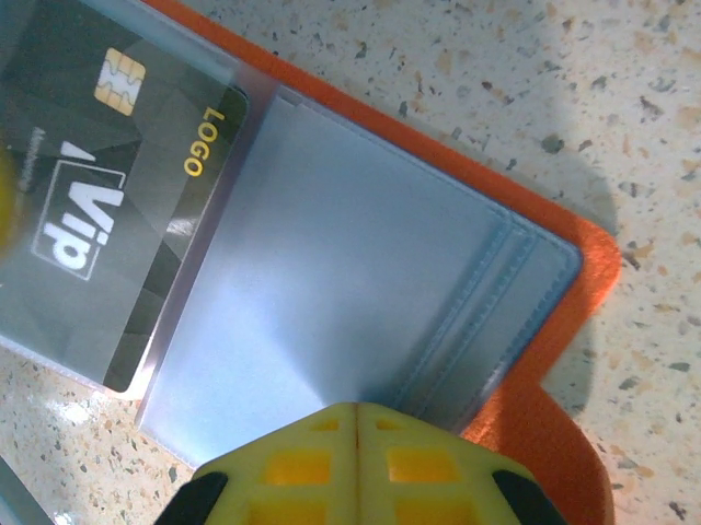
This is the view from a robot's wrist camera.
The spot at (x=586, y=120) appears at a camera distance of 3.0 inches.
A string stretched from the spot at (x=332, y=384) to the spot at (x=536, y=383) would measure 1.7 inches.
Looking through the camera, the spot at (x=536, y=383) is about 3.2 inches away.
